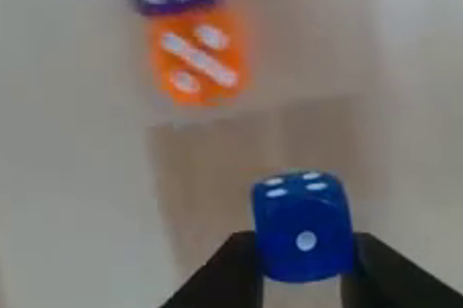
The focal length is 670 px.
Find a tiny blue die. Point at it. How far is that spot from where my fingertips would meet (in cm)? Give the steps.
Where the fingertips would meet: pixel (310, 261), depth ≈ 10.9 cm
Tiny blue die: pixel (302, 223), depth ≈ 9.8 cm
Forward = object depth − fingertip depth = 9.8 − 10.9 = -1.1 cm
Right of the fingertips ≈ -0.2 cm
Down from the fingertips ≈ -0.7 cm
Total distance = √(forward² + right² + down²) = √((-1.1)² + (-0.2)² + (-0.7)²) = 1.3 cm
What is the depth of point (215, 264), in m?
0.092
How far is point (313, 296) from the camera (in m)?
0.131
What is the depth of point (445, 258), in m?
0.130
